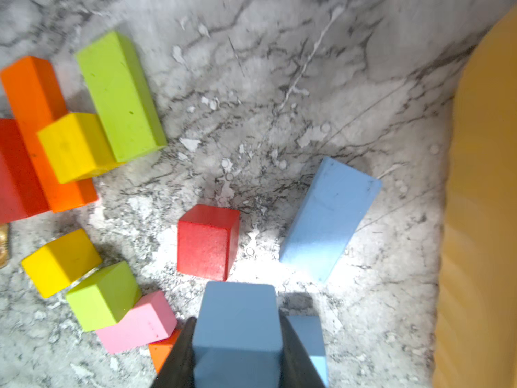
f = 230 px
**Question:** What would the blue bar measure tip to tip?
**Answer:** 2.2 in

**Question:** To grasp the blue bar, what opening width is needed?
**Answer:** 1.2 in

**Question:** Which is farther away in this picture, the red cube or the blue block?
**Answer:** the red cube

